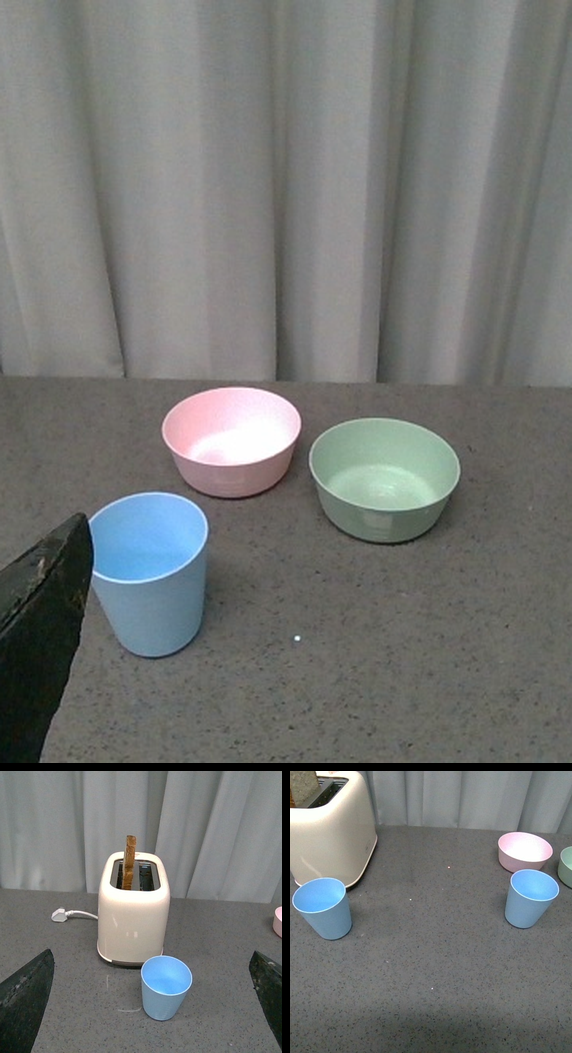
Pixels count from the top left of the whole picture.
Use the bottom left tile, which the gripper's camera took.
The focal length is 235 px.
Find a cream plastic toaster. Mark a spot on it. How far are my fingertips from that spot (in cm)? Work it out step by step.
Where the fingertips would meet: at (148, 965), depth ≈ 10.2 cm
Cream plastic toaster: at (133, 912), depth ≈ 39.3 cm
Ahead = object depth − fingertip depth = 39.3 − 10.2 = 29.1 cm
Right of the fingertips ≈ 0.0 cm
Down from the fingertips ≈ -2.7 cm
Straight-line distance = √(ahead² + right² + down²) = √(29.1² + 0.0² + (-2.7)²) = 29.2 cm
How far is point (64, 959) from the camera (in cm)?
48.0
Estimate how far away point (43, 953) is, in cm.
9.4
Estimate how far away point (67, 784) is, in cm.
55.8
